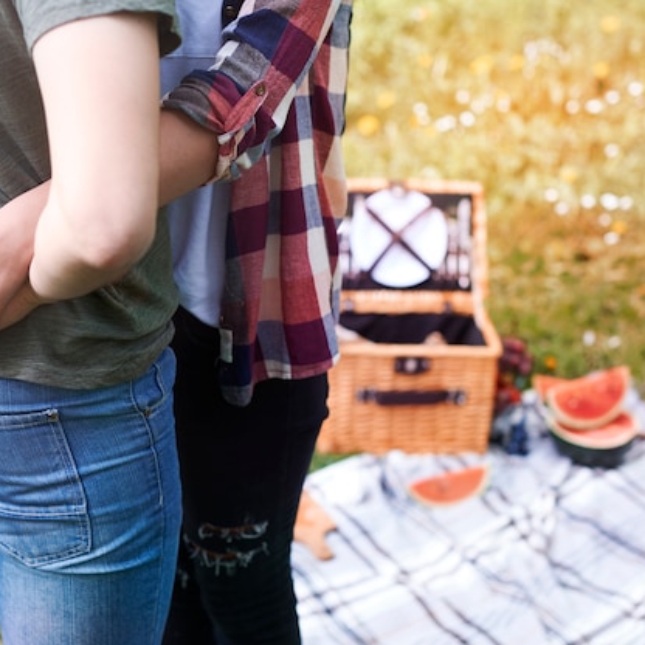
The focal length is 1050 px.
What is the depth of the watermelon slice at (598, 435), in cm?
313.5
